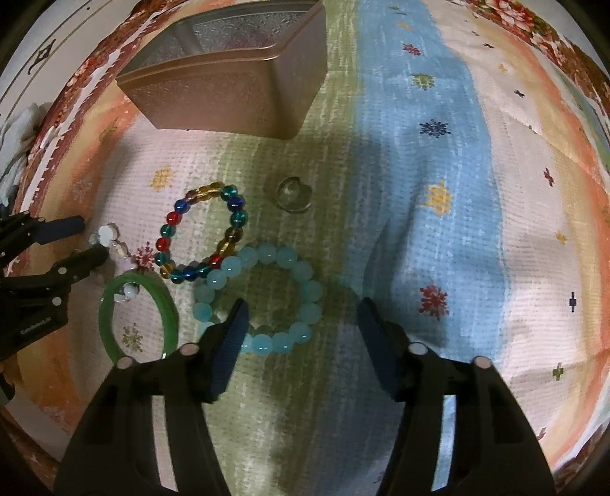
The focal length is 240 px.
Question: closer one? the surface at column 162, row 259 / the surface at column 383, row 398
a. the surface at column 383, row 398
b. the surface at column 162, row 259
Answer: a. the surface at column 383, row 398

Question: Is the surface at column 372, row 420 more in the foreground than the surface at column 121, row 171?
a. Yes
b. No
Answer: a. Yes

Question: What's the depth of the surface at column 331, row 272 in this frame?
a. 20.0 cm
b. 12.5 cm
Answer: b. 12.5 cm

Question: Work out how far the surface at column 437, row 257 is from the camera's viewpoint.
a. 11.5 cm
b. 2.7 cm
c. 23.6 cm
d. 5.6 cm
Answer: a. 11.5 cm

Question: please estimate depth for the surface at column 135, row 307
a. 7.4 cm
b. 12.9 cm
c. 22.7 cm
d. 4.2 cm
Answer: b. 12.9 cm

Question: Straight-line distance, the surface at column 372, row 420 to the surface at column 121, row 171?
a. 17.9 cm
b. 26.1 cm
Answer: b. 26.1 cm

Question: how far away is the surface at column 383, row 398 from the surface at column 135, row 307
a. 44.8 cm
b. 27.3 cm
c. 16.6 cm
d. 73.5 cm
Answer: c. 16.6 cm

